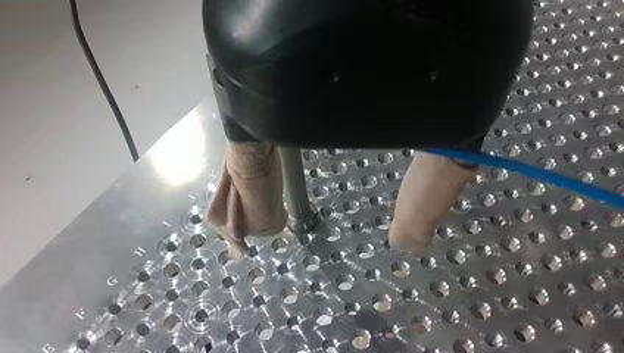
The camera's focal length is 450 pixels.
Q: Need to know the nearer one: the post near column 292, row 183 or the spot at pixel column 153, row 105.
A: post near column 292, row 183
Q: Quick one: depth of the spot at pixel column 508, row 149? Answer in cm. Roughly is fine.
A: 26
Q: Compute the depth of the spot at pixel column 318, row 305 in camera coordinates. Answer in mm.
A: 214
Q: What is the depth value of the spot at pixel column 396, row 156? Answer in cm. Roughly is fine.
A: 26
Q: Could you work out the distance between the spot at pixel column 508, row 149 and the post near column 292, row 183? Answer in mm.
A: 134
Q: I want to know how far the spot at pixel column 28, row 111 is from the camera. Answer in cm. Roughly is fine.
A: 135
